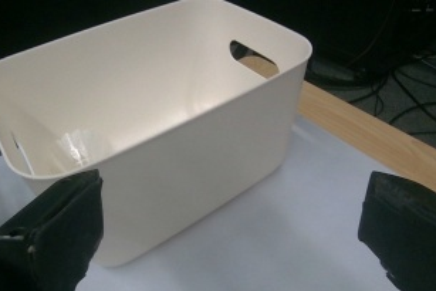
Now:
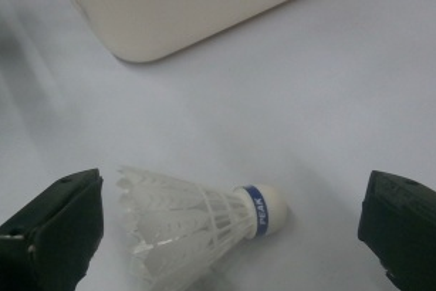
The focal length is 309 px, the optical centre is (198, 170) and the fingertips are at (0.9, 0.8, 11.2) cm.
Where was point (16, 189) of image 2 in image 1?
out of view
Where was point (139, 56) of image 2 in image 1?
[118, 264]
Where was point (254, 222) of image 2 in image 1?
out of view
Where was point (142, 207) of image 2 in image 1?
out of view
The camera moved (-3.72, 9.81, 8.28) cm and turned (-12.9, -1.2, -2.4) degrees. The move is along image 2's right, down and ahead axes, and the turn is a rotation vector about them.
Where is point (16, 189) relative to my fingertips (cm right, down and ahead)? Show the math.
Same point in image 1: out of view, so can't triangulate
Estimated depth ≈ 18.3 cm
Right of the camera = (x - centre x) × depth / focal length = (16 - 198) × 18.3 / 309 = -10.8 cm
Down from the camera = (y - centre y) × depth / focal length = (189 - 170) × 18.3 / 309 = 1.1 cm
From the fingertips = (right, down, depth) - fingertips = (-10.8, 1.1, 18.3) - (0.9, 0.8, 11.2) = (-11.7, 0.3, 7.1) cm
If I closed now, would that point be between the fingertips? no
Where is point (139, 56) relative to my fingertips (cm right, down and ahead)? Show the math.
Same point in image 1: (118, 264)
Lens distortion: small
With the camera's turn undone = (118, 264) rotated by (12.9, 1.2, 2.4) degrees = (126, 188)
Shift in y = 188 - 56 = 132 px
Pixels from centre = 188 - 170 = 18 px
Depth = (focal length × move down - pixels from centre × move ahead) / shift = (309 × 9.81 - 18 × 8.28) / 132 = (3031.29 - 149.04) / 132 = 2882.25 / 132 = 21.8 cm
Right of the camera = (x - centre x) × depth / focal length = (139 - 198) × 21.8 / 309 = -4.2 cm
Down from the camera = (y - centre y) × depth / focal length = (56 - 170) × 21.8 / 309 = -8.0 cm
From the fingertips = (right, down, depth) - fingertips = (-4.2, -8.0, 21.8) - (0.9, 0.8, 11.2) = (-5.1, -8.8, 10.6) cm
If I closed now, would that point be between the fingertips? no
